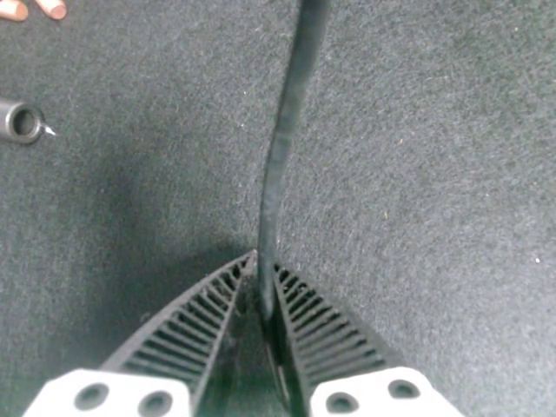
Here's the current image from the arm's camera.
Measured from the camera, the spot at (69, 79) is 19.3 cm away.
The distance between the camera and the spot at (357, 119) comes out to 16.5 cm.
The actual distance between the spot at (3, 305) and the spot at (208, 73) is close to 13.9 cm.
Measured from the camera, the spot at (208, 73) is 17.8 cm away.
